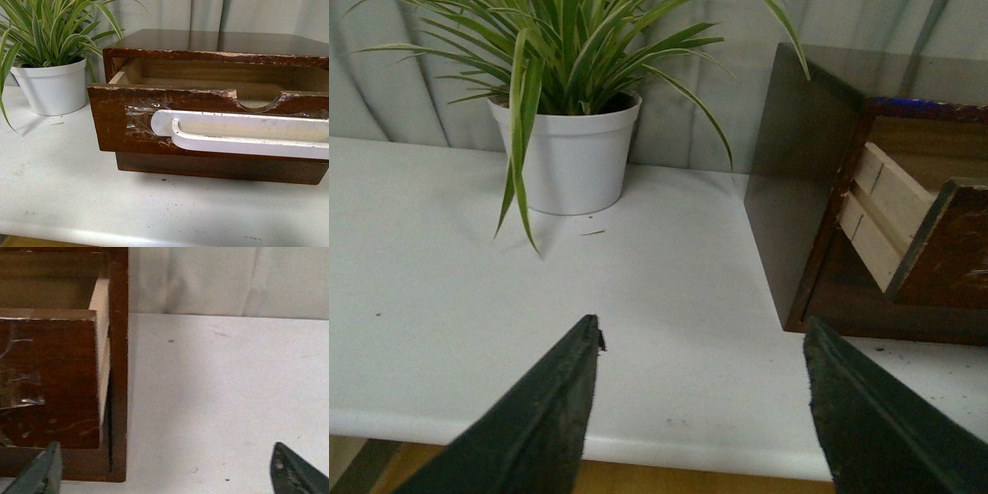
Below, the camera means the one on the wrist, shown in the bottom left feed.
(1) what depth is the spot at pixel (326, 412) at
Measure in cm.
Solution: Its depth is about 47.6 cm.
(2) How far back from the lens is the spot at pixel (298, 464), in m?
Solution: About 0.093 m from the camera.
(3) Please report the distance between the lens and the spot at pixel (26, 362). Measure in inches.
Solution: Looks like 7.4 in.
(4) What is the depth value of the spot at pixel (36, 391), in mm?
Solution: 199 mm from the camera.
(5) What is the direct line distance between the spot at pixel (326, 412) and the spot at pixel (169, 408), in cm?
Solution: Approximately 17.5 cm.
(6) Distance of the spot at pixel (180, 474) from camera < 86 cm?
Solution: Yep.
